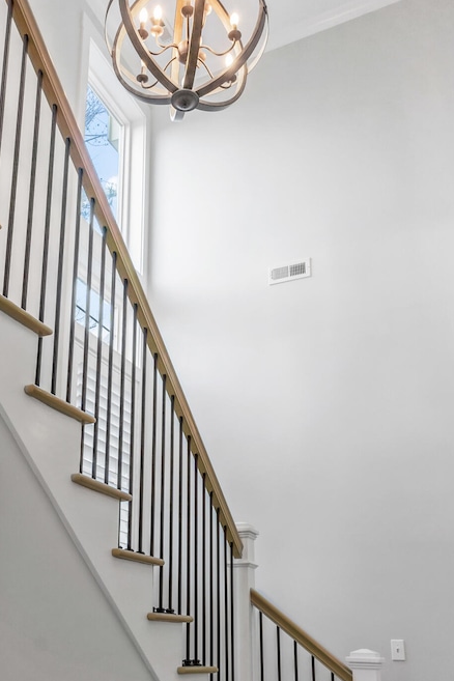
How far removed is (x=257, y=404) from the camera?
16.0 ft

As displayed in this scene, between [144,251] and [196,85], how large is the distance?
123 cm

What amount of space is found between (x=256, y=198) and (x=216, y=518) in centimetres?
253

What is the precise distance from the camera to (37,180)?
433 cm

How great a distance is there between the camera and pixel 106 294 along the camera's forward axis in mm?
5047

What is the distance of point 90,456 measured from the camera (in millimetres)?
4355

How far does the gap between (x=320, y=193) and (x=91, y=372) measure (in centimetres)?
194

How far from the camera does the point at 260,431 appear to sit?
479 centimetres

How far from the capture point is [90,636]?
7.63 feet

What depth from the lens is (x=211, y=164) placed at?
18.7ft

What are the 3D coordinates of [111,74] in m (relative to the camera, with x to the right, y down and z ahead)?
(-0.84, -1.93, 5.57)

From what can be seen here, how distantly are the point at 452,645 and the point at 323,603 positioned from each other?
720 mm

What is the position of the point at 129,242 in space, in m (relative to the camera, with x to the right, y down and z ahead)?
(-0.72, -0.73, 5.64)

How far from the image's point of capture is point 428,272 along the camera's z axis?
458 centimetres

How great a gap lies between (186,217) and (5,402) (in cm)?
373

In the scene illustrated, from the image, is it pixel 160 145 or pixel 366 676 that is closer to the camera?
pixel 366 676

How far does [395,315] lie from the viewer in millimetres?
4614

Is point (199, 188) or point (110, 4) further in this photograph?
point (199, 188)

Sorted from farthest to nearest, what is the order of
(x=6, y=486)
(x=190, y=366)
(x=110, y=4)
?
(x=190, y=366) > (x=110, y=4) > (x=6, y=486)

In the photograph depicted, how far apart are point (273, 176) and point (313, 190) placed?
1.18 ft

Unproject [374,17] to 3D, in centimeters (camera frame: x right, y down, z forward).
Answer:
(102, -223, 533)

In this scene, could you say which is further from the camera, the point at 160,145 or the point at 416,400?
the point at 160,145

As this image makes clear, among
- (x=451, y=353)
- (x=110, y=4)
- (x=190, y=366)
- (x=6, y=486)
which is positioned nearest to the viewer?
(x=6, y=486)
